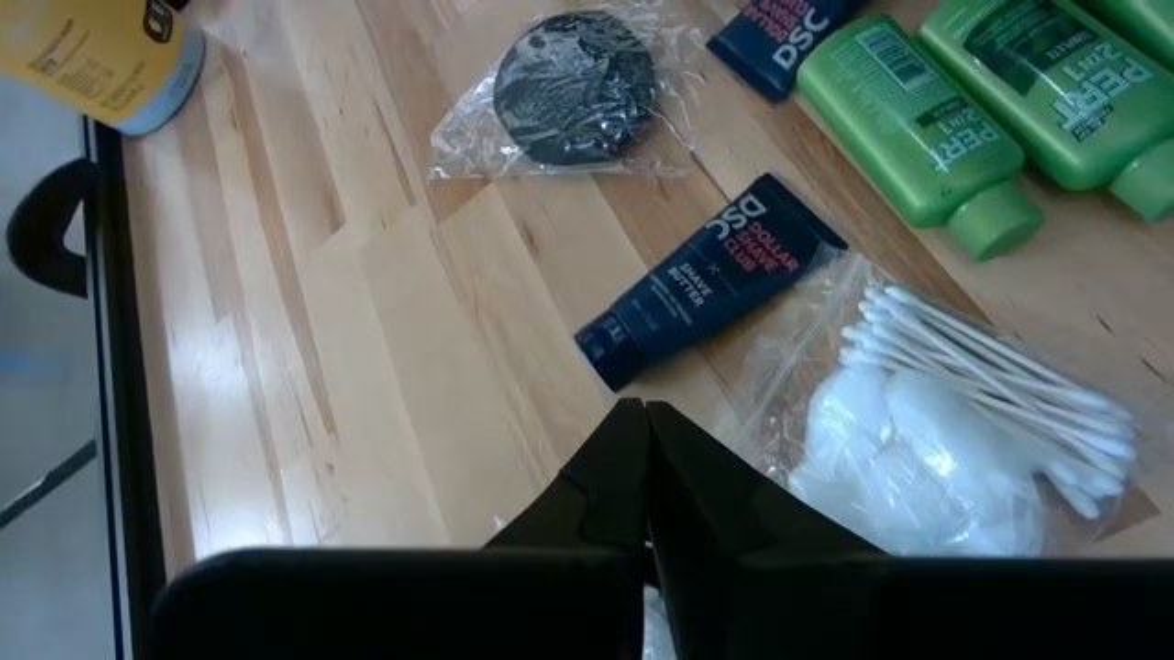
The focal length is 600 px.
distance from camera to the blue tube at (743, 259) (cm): 22.2
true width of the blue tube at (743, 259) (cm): 3.4
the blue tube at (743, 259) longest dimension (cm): 10.1
